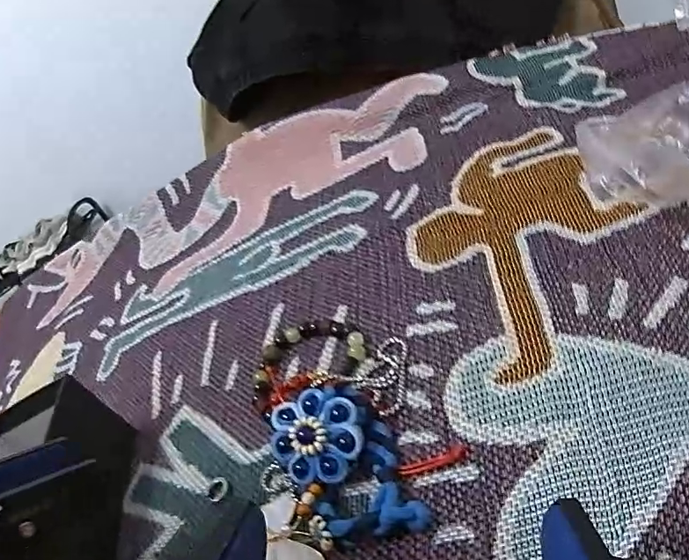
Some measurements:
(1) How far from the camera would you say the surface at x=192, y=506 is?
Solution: 24.1 centimetres
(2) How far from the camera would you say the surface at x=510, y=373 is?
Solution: 21.4 centimetres
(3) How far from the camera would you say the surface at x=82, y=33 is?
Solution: 150.6 centimetres
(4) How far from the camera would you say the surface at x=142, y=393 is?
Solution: 33.0 centimetres
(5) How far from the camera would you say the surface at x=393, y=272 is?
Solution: 29.6 centimetres
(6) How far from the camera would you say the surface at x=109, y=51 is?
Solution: 156.2 centimetres
